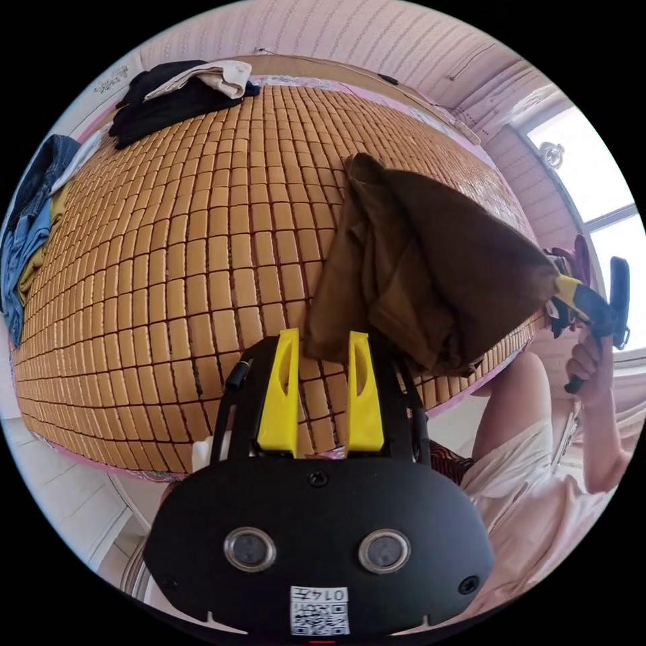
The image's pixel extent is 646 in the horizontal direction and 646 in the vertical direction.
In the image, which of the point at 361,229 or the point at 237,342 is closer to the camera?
the point at 237,342

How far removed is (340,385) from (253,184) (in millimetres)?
260

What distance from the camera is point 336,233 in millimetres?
203

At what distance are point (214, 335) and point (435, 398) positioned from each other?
0.886ft

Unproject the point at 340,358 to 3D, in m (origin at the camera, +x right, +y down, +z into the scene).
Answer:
(0.015, 0.029, 0.188)

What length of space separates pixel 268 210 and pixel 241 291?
0.100 meters

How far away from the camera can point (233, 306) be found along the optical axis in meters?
0.166

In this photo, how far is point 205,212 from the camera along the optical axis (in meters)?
0.163

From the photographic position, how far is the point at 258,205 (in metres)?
0.182

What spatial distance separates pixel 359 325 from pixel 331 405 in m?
0.087

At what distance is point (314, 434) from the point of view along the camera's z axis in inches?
6.83

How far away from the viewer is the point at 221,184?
17.3cm

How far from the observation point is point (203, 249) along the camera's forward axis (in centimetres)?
16.0

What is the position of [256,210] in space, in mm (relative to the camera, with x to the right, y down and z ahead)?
(-78, -133, 181)

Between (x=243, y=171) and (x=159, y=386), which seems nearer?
(x=159, y=386)

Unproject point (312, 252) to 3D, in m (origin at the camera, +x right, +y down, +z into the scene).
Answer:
(-0.014, -0.083, 0.193)

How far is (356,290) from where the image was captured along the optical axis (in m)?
0.198

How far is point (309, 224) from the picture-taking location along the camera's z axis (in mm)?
196

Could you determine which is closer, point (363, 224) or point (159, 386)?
point (159, 386)

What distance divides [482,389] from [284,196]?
0.669 meters

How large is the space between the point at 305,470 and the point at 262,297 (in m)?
0.157
